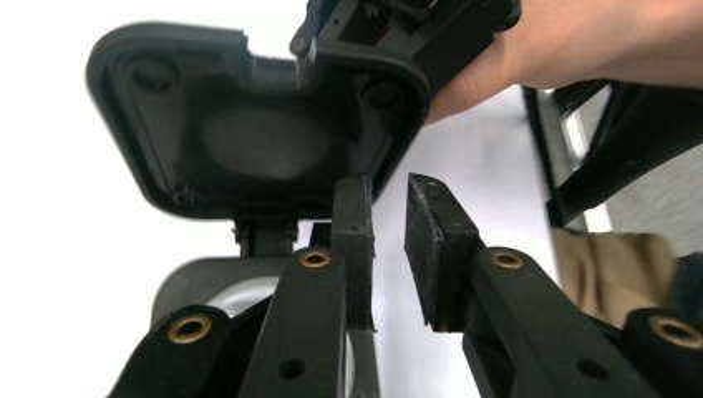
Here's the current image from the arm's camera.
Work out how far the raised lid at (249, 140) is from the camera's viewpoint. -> About 9.1 cm
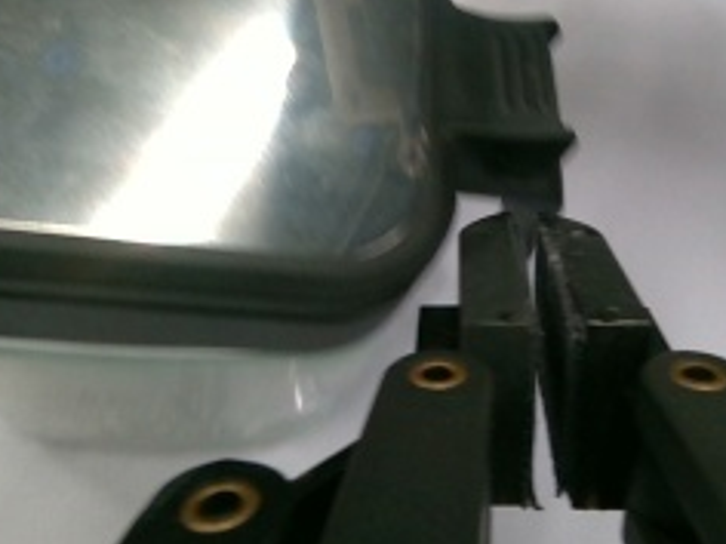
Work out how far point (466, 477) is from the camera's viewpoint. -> About 5.9 cm
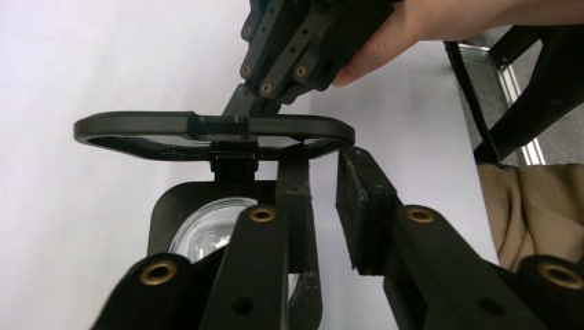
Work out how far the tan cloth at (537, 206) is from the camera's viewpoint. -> About 28.2 cm
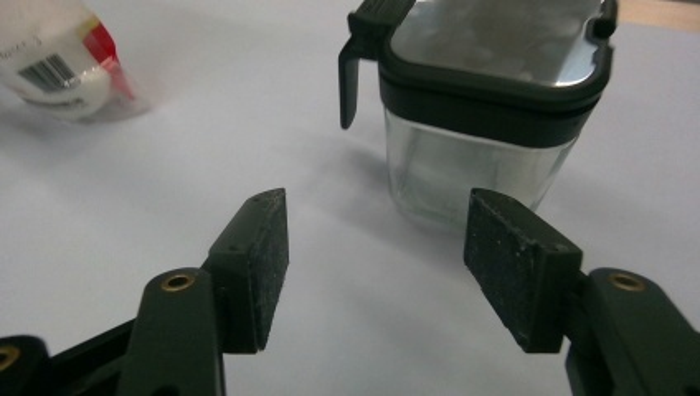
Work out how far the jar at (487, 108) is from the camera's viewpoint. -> About 11.4 cm
